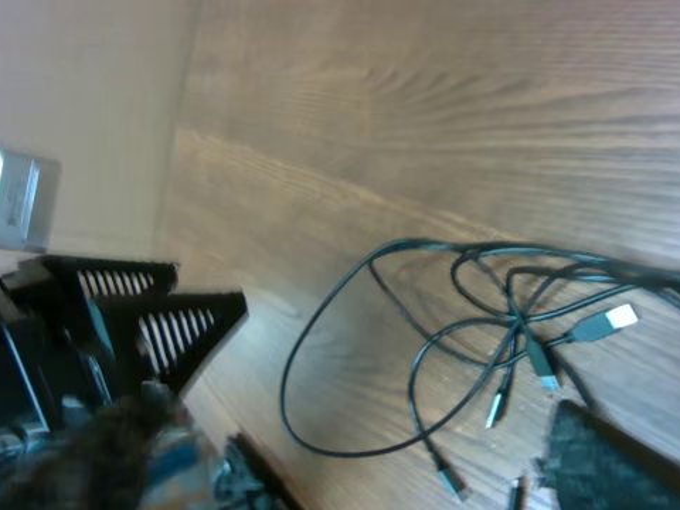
Prompt: Guess how far the point at x=155, y=387 is from the lens. Answer in a sentence.
Response: Judging by eye, the point at x=155, y=387 is 20.8 cm from the camera.

Prompt: What's the distance to the point at x=656, y=38 from the camera position? Answer in a sentence.
Response: The point at x=656, y=38 is at a depth of 29.0 cm.

Prompt: Say how far the point at x=656, y=38 is from the point at x=550, y=299. Answer in a sentence.
Response: In the real scene, the point at x=656, y=38 and the point at x=550, y=299 are separated by 18.7 cm, point to point.

